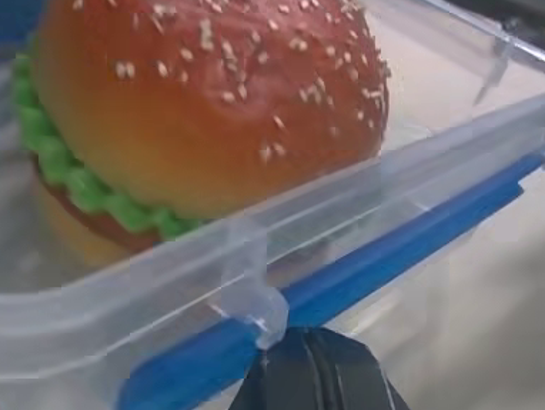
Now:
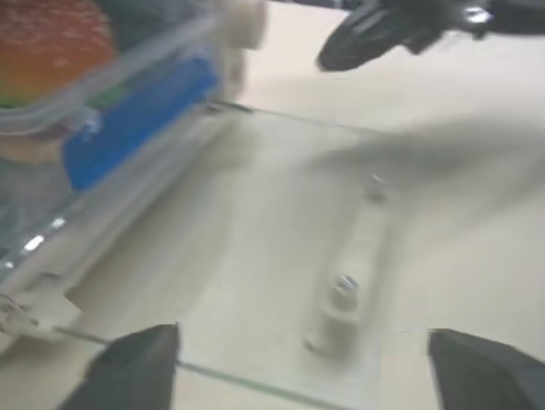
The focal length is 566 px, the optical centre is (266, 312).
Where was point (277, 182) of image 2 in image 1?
hidden
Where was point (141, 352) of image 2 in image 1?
on the gripper
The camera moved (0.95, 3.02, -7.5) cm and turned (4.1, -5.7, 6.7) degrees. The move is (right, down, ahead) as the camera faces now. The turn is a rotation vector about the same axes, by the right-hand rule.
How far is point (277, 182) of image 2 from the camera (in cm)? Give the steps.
In image 1: hidden, so can't triangulate
Depth ≈ 36.3 cm
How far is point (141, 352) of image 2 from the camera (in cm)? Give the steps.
In image 1: it moves with the camera, so can't triangulate
Depth ≈ 8.3 cm
